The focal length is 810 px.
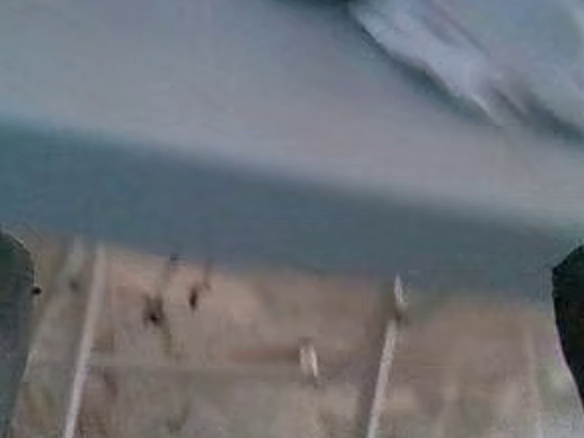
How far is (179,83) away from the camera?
0.807 feet

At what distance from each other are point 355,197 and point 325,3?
0.121 metres

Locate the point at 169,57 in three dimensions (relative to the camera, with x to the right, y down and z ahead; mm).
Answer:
(-40, -52, 258)

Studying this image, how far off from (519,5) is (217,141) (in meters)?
0.150

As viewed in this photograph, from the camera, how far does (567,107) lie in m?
0.303

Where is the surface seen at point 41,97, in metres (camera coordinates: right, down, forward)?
(-0.068, -0.033, 0.214)

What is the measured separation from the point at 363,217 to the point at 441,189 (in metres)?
0.026

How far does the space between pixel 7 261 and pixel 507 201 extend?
0.200 meters

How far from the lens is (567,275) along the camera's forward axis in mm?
101

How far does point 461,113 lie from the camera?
294 mm

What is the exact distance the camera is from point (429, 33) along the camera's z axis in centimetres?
31.3

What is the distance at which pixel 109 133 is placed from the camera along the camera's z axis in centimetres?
21.7

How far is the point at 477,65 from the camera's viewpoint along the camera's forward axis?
304 mm

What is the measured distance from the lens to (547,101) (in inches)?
11.96

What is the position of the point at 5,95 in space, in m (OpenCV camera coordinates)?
(-0.076, -0.033, 0.209)

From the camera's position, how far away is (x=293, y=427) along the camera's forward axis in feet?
3.786
